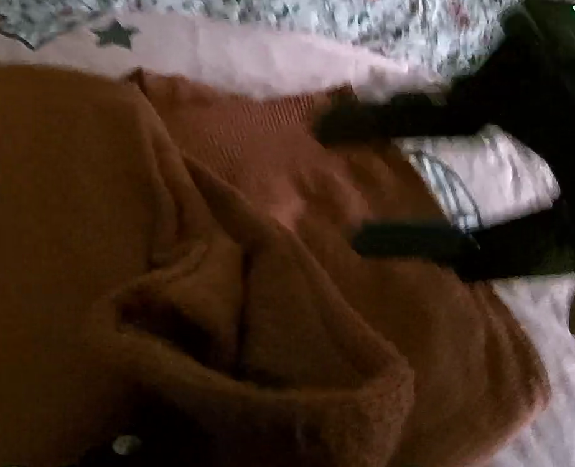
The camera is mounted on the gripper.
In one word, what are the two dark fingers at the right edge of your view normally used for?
Gripping
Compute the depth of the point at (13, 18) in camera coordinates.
26.1 centimeters
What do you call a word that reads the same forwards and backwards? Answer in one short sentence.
A word that reads the same in both directions is called a palindrome.
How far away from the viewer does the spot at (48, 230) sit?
12.8 centimeters
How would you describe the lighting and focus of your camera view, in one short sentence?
The view is dim and rather soft, with the dark gripper fingers blurred.
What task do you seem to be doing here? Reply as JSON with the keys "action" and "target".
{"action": "handling or reaching for", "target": "brown fabric item"}
